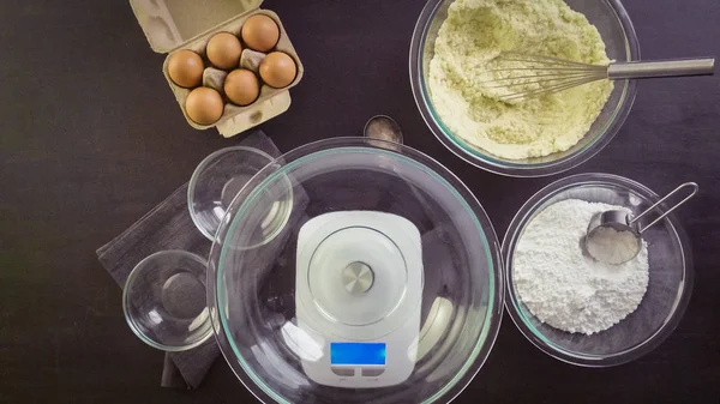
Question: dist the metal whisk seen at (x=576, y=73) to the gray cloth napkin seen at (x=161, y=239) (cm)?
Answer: 51.6 cm

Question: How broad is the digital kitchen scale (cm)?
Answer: 13.5 cm

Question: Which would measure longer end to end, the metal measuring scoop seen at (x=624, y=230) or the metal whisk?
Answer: the metal whisk

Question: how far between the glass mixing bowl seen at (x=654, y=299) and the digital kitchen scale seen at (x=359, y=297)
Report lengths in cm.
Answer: 35.0 cm

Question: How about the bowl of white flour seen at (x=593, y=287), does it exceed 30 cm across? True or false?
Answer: false

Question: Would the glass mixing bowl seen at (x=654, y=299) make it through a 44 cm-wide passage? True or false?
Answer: true

